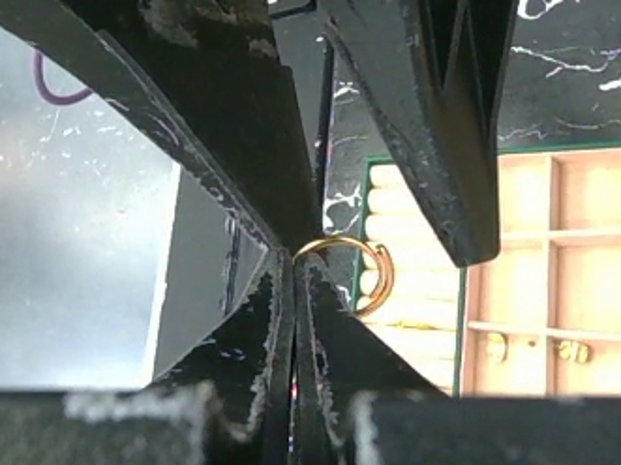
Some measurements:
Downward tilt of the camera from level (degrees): 56
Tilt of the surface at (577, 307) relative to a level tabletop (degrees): 1
